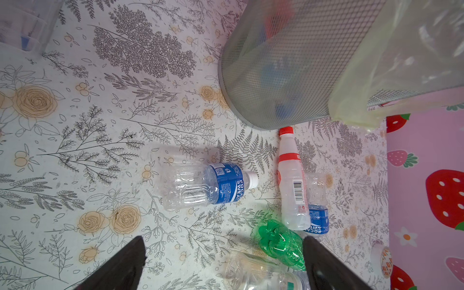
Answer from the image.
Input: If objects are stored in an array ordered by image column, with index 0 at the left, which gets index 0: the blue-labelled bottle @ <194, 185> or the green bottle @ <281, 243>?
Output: the blue-labelled bottle
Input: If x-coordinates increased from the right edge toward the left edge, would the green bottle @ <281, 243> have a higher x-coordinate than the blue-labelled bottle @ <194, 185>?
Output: no
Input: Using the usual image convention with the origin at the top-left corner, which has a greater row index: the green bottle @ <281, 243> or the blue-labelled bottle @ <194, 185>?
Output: the green bottle
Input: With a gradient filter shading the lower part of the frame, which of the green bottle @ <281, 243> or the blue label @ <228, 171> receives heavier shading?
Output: the green bottle
